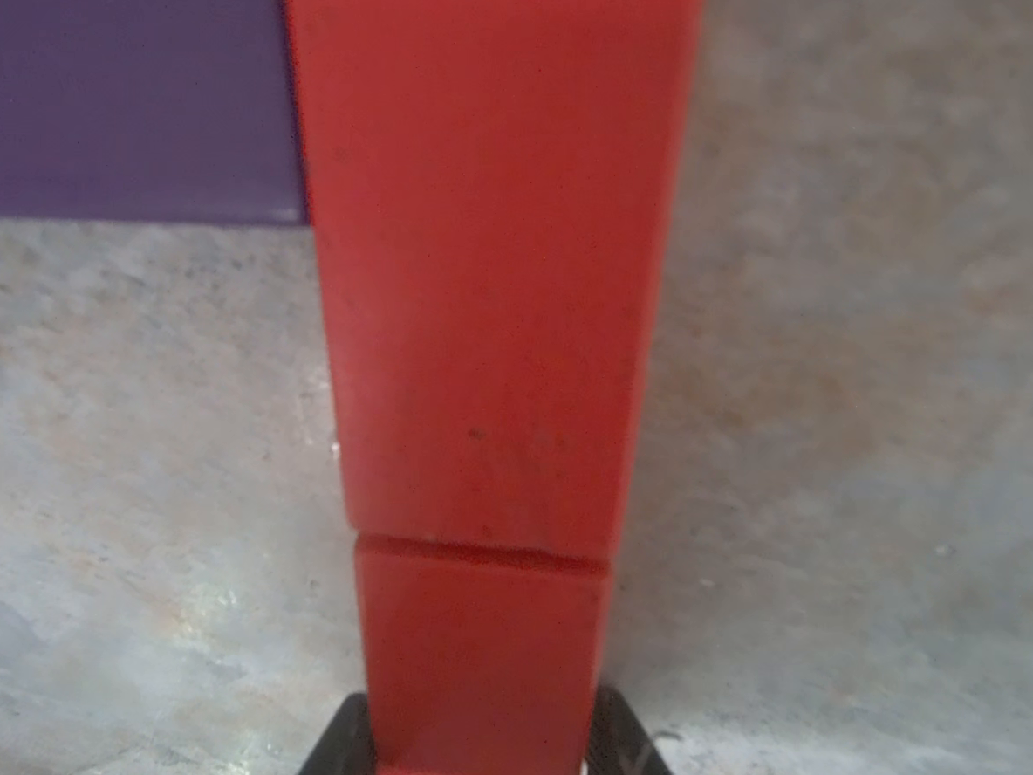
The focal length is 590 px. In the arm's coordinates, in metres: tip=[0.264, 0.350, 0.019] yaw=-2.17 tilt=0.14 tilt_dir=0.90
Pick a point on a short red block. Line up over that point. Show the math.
Short red block: at (477, 644)
Spot straight below the gripper: (487, 712)
Gap right in the picture ≈ 0.000 m
Gap up in the picture ≈ 0.028 m
Picture right, in the arm's axes = (cos(yaw), sin(yaw)) = (cos(-2.17), sin(-2.17)) = (-0.564, -0.826)
Picture up, in the arm's axes = (-sin(yaw), cos(yaw)) = (0.826, -0.564)
Move = gap right × picture right + gap up × picture up = 0.000 × (-0.564, -0.826) + 0.028 × (0.826, -0.564) = (0.023, -0.016) m
Target = tip + move = (0.264, 0.350) + (0.023, -0.016) = (0.287, 0.334) m
Length of the move = √(0.023² + (-0.016)²) = 0.028 m
Lined up to begin with (within 0.02 m)? 0.028 ≥ 0.02, so no
